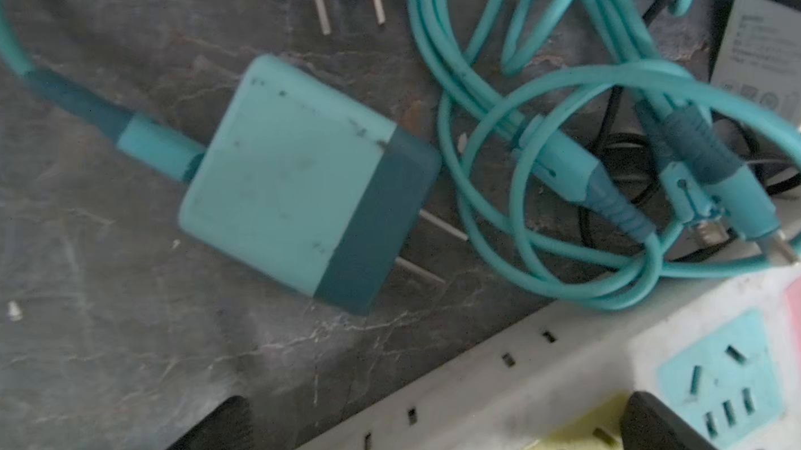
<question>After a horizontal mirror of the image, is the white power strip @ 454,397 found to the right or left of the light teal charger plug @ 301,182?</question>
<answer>left</answer>
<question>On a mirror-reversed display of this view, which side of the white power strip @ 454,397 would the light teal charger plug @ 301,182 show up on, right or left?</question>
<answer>right</answer>
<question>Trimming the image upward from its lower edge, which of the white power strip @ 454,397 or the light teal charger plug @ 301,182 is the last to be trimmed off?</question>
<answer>the light teal charger plug</answer>
